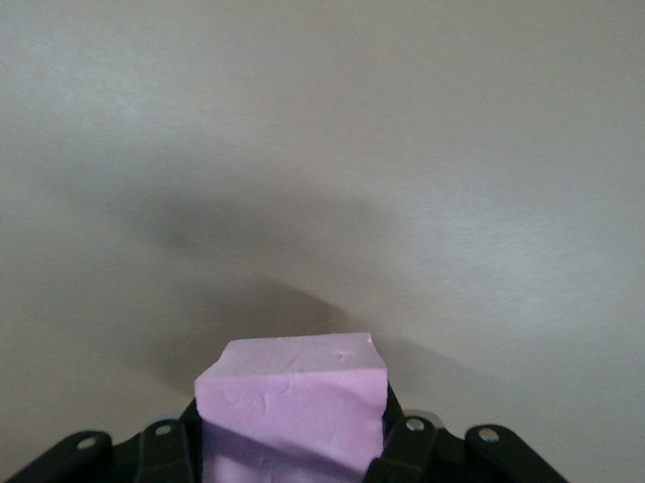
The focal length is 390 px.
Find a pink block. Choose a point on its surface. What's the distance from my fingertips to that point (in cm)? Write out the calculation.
Where the fingertips would meet: at (299, 384), depth ≈ 16.4 cm
Pink block: at (292, 407), depth ≈ 11.9 cm
Forward = object depth - fingertip depth = 11.9 - 16.4 = -4.5 cm
Right of the fingertips ≈ 0.1 cm
Down from the fingertips ≈ -1.0 cm
Total distance = sqrt(forward^2 + right^2 + down^2) = sqrt((-4.5)^2 + 0.1^2 + (-1.0)^2) = 4.6 cm
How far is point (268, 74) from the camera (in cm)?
20.6
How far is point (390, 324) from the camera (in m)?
0.208
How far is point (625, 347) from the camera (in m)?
0.199
